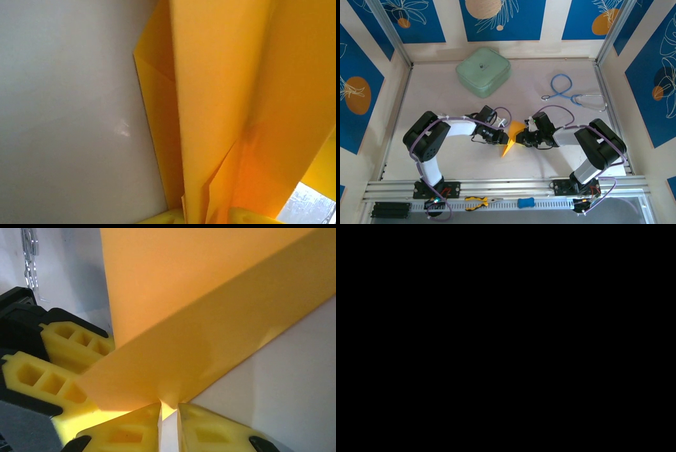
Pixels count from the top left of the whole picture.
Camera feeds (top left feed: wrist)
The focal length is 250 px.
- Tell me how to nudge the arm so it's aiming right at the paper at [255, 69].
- 1.5 cm to the right; 5.3 cm up
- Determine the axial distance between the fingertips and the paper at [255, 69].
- 1.2 cm
